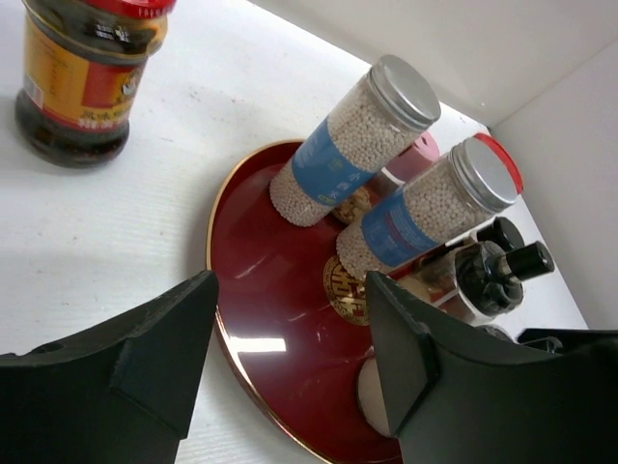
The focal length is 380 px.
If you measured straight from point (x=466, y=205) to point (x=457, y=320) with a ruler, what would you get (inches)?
7.5 inches
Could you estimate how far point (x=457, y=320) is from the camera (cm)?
9.2 centimeters
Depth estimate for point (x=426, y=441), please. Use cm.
8.0 centimeters
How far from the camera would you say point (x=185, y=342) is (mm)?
113 millimeters
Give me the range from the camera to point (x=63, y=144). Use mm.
230 millimeters
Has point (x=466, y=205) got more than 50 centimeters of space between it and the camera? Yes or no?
no
